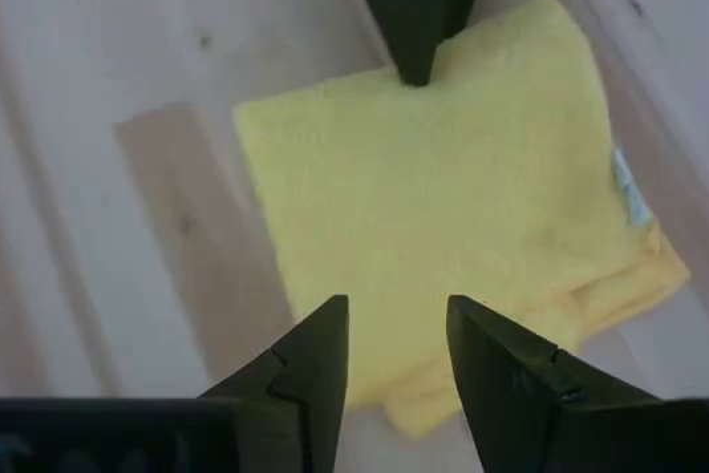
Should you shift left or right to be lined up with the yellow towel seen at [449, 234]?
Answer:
right
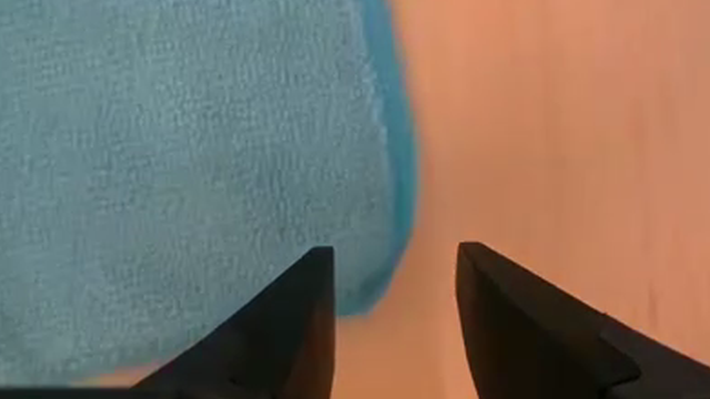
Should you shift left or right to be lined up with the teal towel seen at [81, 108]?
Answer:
left
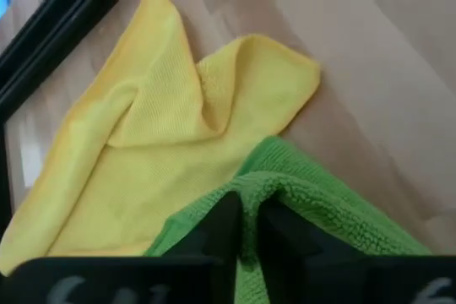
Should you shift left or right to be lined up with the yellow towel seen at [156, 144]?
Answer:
left
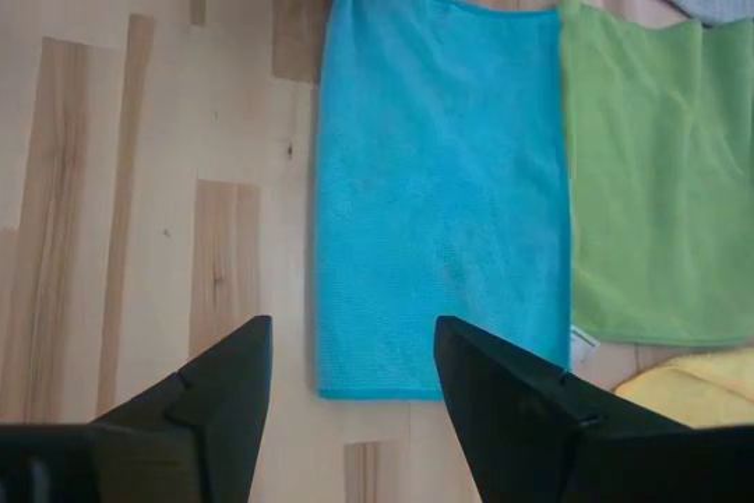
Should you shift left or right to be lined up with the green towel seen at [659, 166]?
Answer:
right
